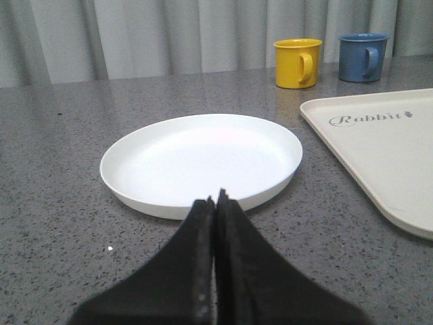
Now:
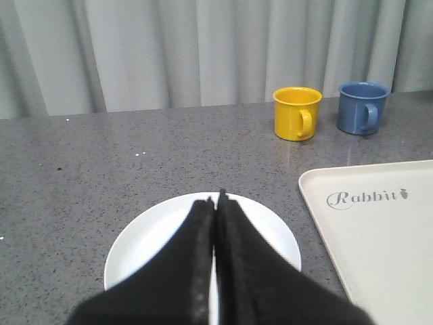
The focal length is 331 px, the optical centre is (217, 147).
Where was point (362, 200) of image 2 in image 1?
[366, 120]
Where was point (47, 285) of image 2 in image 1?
[42, 185]
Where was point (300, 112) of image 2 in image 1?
[301, 54]
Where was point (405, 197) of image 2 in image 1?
[410, 116]
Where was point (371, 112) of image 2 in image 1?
[371, 53]
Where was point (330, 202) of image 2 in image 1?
[333, 123]
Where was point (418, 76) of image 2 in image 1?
[418, 40]
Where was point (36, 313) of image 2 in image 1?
[29, 203]
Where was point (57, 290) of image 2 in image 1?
[52, 188]
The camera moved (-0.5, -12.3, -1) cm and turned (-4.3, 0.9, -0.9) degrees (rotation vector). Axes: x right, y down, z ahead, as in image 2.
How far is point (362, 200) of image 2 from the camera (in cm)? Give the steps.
Same point in image 1: (366, 120)
Lens distortion: small
With the camera's turn undone = (366, 120) rotated by (4.3, -0.9, 0.9) degrees = (362, 97)
Parallax in y = 97 - 200 = -103 px
Pixels from centre = 97 - 147 = -50 px
Depth = (focal length · move down - pixels from centre · move ahead) / parallax = (331 · (-12.3) - (-50) · (-1)) / (-103) = (-4071.3 - 50) / (-103) = -4121.3 / (-103) = 40.0 cm
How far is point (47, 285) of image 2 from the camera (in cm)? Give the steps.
Same point in image 1: (42, 185)
Lens distortion: small
With the camera's turn undone = (42, 185) rotated by (4.3, -0.9, 0.9) degrees = (36, 157)
Parallax in y = 157 - 285 = -128 px
Pixels from centre = 157 - 147 = 10 px
Depth = (focal length · move down - pixels from centre · move ahead) / parallax = (331 · (-12.3) - 10 · (-1)) / (-128) = (-4071.3 - (-10)) / (-128) = -4061.3 / (-128) = 31.7 cm
